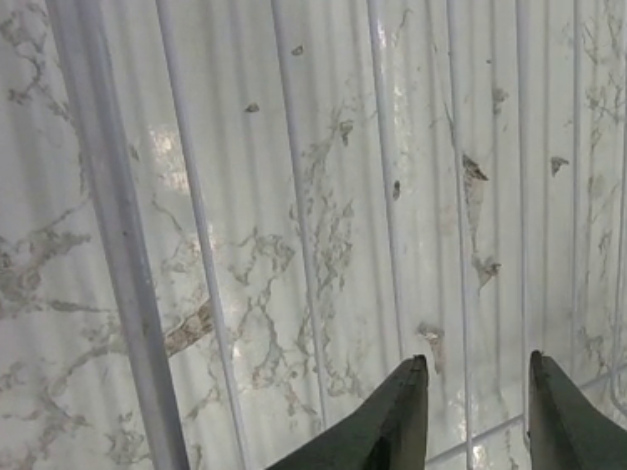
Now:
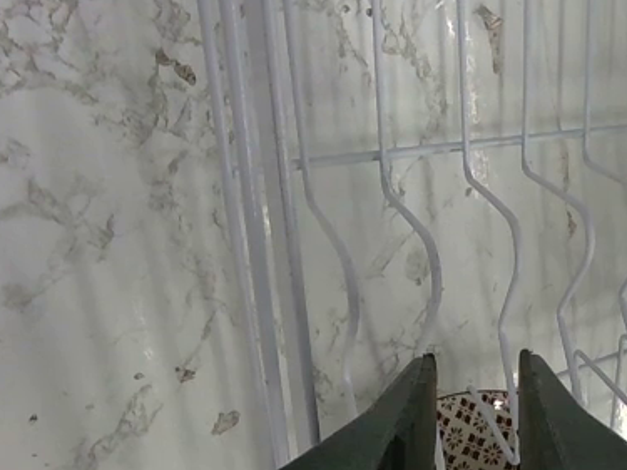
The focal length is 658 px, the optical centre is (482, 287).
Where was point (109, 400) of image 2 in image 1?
out of view
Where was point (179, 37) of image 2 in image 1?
[134, 458]
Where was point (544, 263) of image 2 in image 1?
out of view
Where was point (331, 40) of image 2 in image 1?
[281, 406]
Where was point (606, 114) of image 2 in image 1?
hidden
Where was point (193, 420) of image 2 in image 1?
out of view
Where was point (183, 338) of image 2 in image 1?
out of view
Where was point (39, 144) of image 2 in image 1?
out of view
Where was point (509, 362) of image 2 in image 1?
out of view
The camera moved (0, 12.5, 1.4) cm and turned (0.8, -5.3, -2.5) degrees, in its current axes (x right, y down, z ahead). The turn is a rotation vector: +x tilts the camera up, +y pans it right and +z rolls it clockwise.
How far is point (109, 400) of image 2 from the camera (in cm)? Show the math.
Match in image 1: out of view, so can't triangulate
Estimated depth ≈ 21.1 cm
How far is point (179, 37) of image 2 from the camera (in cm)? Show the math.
Match in image 1: (134, 458)
Lens distortion: small
With the camera's turn undone = (134, 458) rotated by (-0.8, 5.3, 2.5) degrees = (201, 447)
Disparity in y = 447 - 37 = 410 px
Pixels from centre = 447 - 287 = 160 px
Depth = (focal length × move down - pixels from centre × move ahead) / disparity = (658 × 12.5 - 160 × 1.4) / 410 = (8225 - 224) / 410 = 8001 / 410 = 19.5 cm
